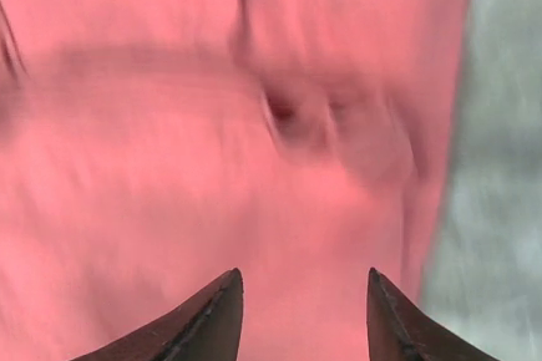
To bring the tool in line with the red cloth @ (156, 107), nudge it left.
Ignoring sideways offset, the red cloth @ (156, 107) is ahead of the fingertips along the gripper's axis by 10.3 cm.
